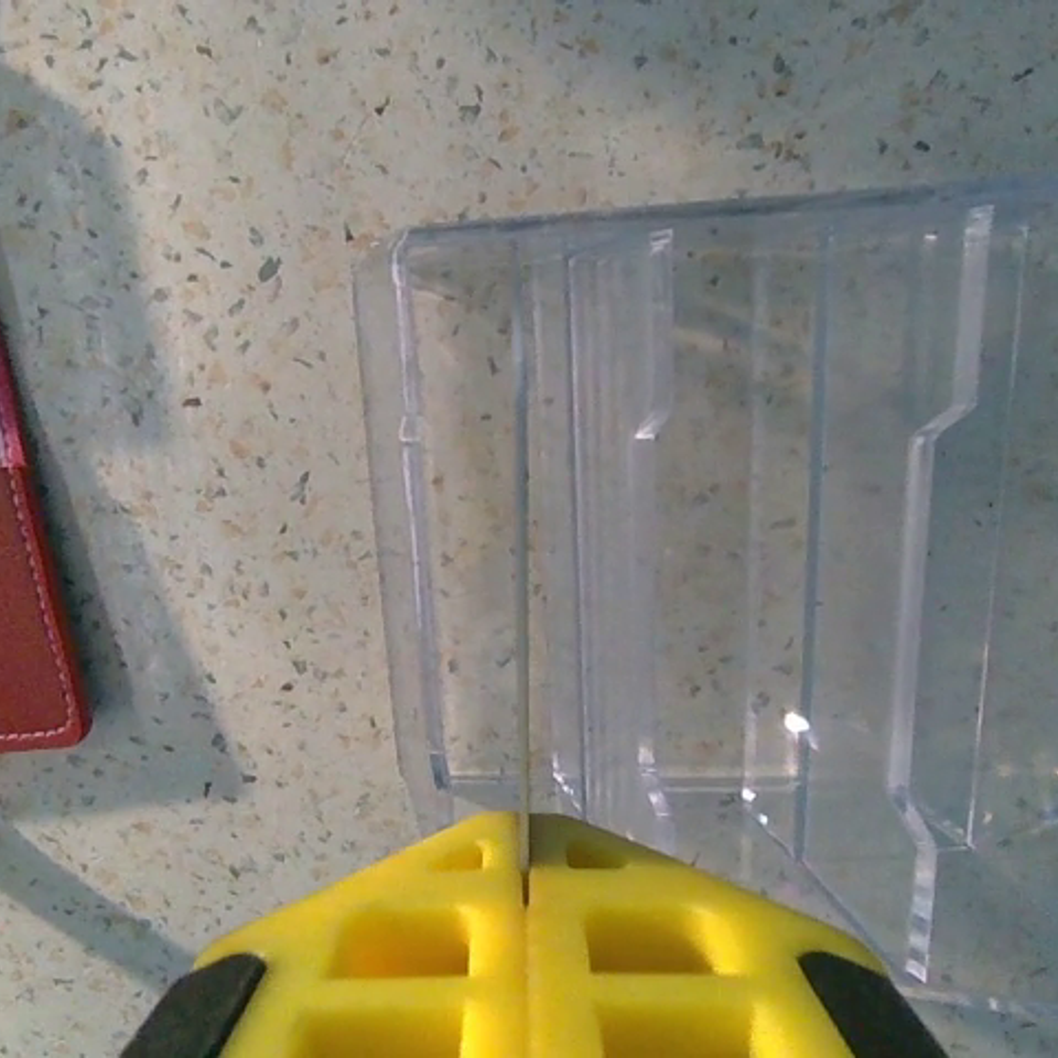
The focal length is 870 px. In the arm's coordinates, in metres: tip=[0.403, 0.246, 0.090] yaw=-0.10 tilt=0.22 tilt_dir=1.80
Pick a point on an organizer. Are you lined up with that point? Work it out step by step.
Organizer: at (754, 554)
Where the gripper would land: (553, 619)
Gap right in the image ≈ 0.037 m
Gap up in the image ≈ 0.013 m
Image right, in the arm's axes = (cos(yaw), sin(yaw)) = (cos(-0.10), sin(-0.10)) = (0.995, -0.100)
Image up, in the arm's axes = (-sin(yaw), cos(yaw)) = (0.100, 0.995)
Move = gap right × image right + gap up × image up = 0.037 × (0.995, -0.100) + 0.013 × (0.100, 0.995) = (0.038, 0.009) m
New position = tip + move = (0.403, 0.246) + (0.038, 0.009) = (0.441, 0.255) m
Length of the move = √(0.038² + 0.009²) = 0.039 m
Lined up (within 0.02 m)? 0.039 ≥ 0.02, so no
